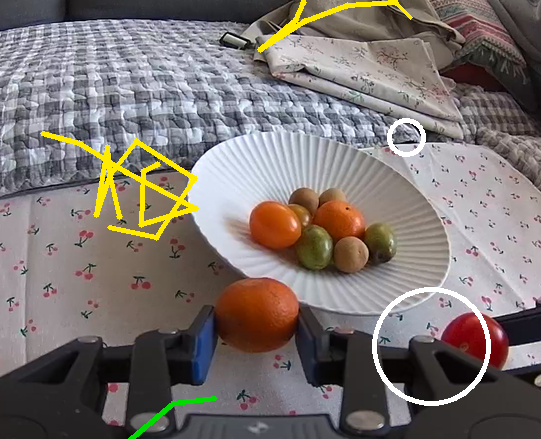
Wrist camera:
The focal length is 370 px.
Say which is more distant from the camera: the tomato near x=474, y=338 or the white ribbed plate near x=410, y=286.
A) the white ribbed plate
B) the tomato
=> A) the white ribbed plate
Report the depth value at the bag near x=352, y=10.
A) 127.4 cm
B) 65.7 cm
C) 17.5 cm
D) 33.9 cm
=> B) 65.7 cm
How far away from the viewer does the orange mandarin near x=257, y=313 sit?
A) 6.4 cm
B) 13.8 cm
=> B) 13.8 cm
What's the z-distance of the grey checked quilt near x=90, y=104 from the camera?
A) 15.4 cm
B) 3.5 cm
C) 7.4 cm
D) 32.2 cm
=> D) 32.2 cm
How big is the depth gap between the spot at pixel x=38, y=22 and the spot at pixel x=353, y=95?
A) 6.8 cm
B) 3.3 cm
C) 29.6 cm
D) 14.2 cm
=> D) 14.2 cm
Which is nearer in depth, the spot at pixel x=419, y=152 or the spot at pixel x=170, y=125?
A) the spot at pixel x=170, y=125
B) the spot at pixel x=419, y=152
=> A) the spot at pixel x=170, y=125
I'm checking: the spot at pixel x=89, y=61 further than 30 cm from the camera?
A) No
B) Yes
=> B) Yes
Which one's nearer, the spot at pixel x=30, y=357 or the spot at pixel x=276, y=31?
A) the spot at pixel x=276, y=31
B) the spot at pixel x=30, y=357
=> B) the spot at pixel x=30, y=357
